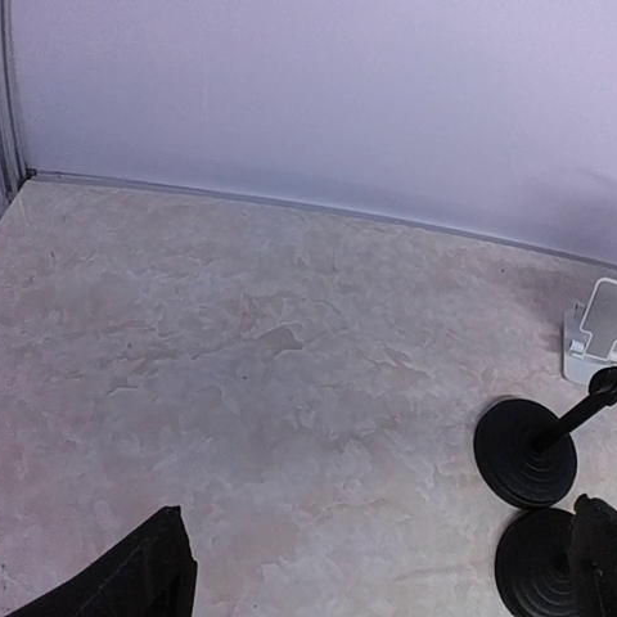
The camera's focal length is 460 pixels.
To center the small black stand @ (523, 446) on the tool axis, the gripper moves 5.4 in right and 7.8 in down.
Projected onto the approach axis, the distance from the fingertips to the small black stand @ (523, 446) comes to 9.1 in.
